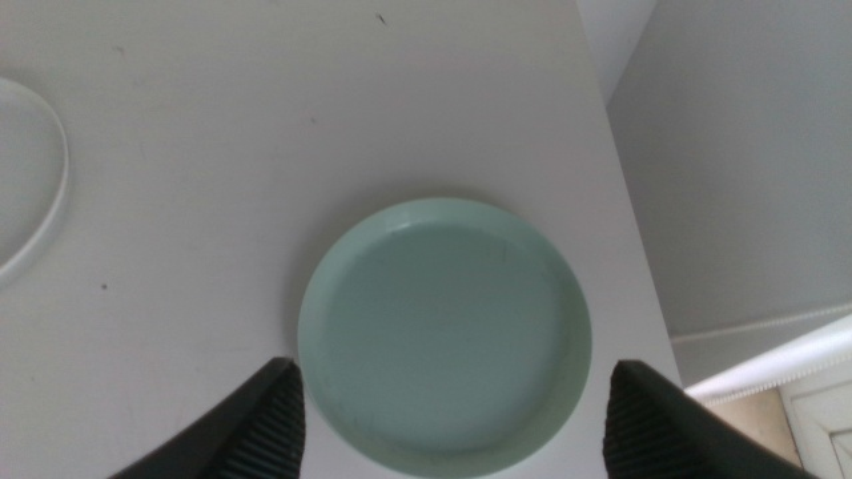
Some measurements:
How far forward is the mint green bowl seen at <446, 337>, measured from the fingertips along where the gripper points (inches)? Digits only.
9.9
